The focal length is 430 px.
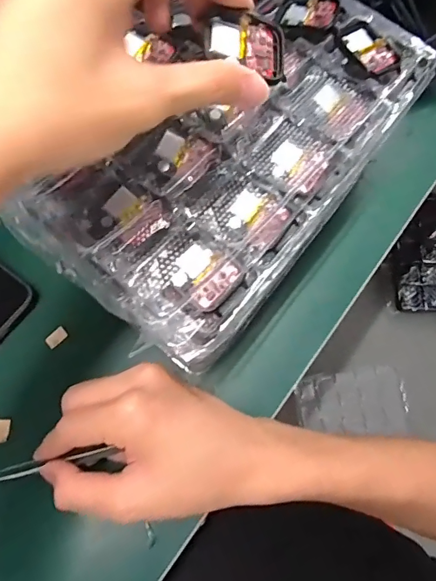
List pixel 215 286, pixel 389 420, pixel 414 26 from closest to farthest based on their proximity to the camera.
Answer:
1. pixel 215 286
2. pixel 414 26
3. pixel 389 420

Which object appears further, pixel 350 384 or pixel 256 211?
pixel 350 384

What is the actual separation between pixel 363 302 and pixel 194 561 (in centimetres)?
78.0

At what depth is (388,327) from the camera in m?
1.03

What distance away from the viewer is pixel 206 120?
0.913 ft

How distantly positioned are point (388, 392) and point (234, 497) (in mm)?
828

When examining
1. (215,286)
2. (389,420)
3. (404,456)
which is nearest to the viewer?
(215,286)

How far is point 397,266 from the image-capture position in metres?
1.06

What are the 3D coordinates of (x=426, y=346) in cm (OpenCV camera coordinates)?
(50.6, 13.4, 102.8)

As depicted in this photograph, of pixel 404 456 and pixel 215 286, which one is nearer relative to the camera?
pixel 215 286

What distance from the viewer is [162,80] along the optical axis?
17.9cm

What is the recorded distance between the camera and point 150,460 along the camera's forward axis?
10.36 inches

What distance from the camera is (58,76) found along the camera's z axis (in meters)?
0.15

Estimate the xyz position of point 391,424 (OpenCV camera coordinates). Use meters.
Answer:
(0.395, 0.301, 0.984)

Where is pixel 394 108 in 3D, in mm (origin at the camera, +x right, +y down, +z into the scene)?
(122, -126, 278)

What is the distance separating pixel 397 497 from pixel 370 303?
0.80 metres

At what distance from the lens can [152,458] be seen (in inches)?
10.33

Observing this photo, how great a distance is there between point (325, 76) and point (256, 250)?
131mm

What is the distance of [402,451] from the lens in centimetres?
31.9

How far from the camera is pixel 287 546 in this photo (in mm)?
397

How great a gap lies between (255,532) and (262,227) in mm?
283

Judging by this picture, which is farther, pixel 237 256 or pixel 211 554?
pixel 211 554
